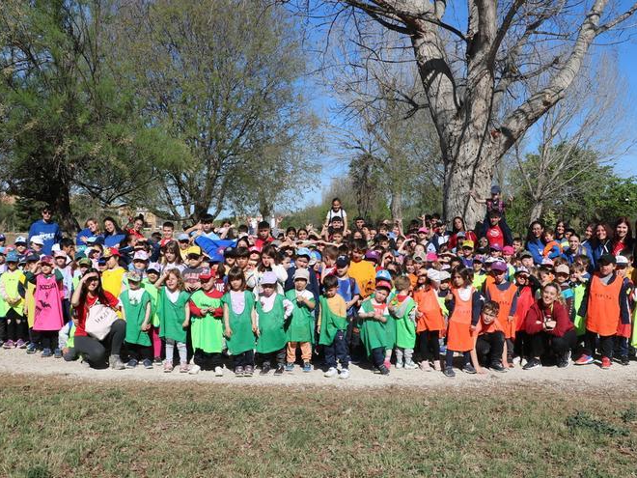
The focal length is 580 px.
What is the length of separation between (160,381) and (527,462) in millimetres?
3889

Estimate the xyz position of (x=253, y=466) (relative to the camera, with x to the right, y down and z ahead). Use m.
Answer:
(-0.47, 1.63, 4.13)

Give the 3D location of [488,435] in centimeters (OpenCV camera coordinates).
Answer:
(138, 160, 470)

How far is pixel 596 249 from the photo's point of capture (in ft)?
28.3

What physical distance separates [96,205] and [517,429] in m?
15.7

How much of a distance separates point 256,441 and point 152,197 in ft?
56.0

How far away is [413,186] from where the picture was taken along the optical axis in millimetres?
28932

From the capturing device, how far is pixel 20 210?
20.3 metres

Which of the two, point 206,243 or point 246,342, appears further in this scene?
point 206,243

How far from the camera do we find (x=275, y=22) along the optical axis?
21878 mm

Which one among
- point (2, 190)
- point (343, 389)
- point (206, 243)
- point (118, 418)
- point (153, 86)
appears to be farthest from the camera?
point (153, 86)

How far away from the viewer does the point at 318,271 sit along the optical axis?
26.0ft

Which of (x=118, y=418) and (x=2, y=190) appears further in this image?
(x=2, y=190)

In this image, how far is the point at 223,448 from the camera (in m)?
4.44

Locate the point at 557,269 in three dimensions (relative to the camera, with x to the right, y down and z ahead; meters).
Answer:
(3.13, 0.41, 7.62)

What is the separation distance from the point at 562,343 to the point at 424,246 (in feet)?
10.4

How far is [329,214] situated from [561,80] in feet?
17.1

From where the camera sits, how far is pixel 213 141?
2220 centimetres

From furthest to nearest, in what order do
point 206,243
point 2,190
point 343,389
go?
point 2,190, point 206,243, point 343,389

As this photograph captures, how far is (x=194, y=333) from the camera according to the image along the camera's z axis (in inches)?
273

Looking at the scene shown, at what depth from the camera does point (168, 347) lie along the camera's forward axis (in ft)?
23.2

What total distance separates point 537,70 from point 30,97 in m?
11.8

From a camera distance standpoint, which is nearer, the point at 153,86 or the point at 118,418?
the point at 118,418
